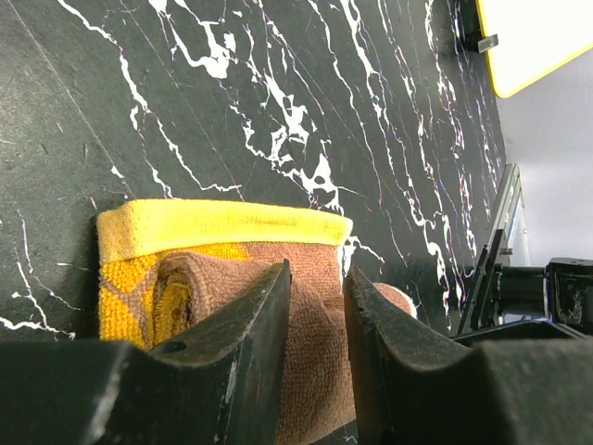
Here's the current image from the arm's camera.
Seen from the camera, the point at (16, 38) lies at a depth of 11 cm.
For the point at (510, 57) versus the point at (241, 369), the deeper object is the point at (510, 57).
From the lens, the point at (104, 297) is about 12 cm away.
Depth-wise, the point at (499, 237) exceeds the point at (294, 300) by 40 cm.
The estimated depth of the point at (458, 176) from the camera is 42 cm.
The segment joining the point at (294, 300) and the point at (104, 297) has a length of 6 cm.
